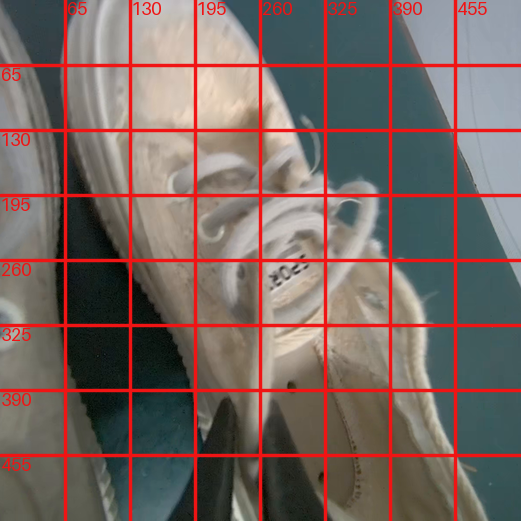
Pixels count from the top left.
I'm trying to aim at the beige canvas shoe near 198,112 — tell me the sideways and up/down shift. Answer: Left by 2.3 centimeters, up by 8.3 centimeters
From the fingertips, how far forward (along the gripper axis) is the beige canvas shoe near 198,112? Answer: 7.5 centimeters
